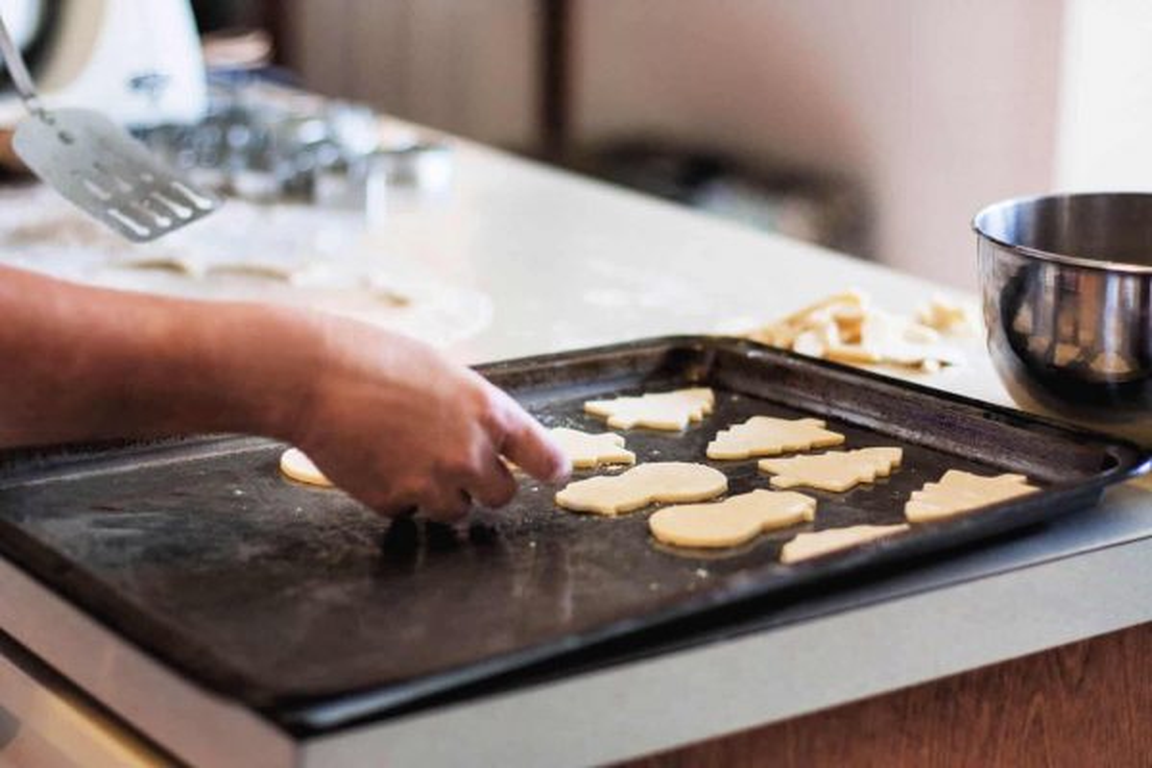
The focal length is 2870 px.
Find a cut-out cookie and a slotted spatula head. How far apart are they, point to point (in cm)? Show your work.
Cut-out cookie: at (644, 488), depth ~ 123.6 cm
Slotted spatula head: at (108, 173), depth ~ 157.5 cm
Offset in the image plane ~ 32.8 cm
Depth offset = 157.5 - 123.6 = 33.9 cm
Distance = sqrt(offset in the image plane**2 + depth offset**2) = sqrt(32.8**2 + 33.9**2) = 47.2 cm
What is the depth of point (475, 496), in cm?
118.0
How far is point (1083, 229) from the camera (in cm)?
139.7
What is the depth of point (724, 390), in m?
1.419
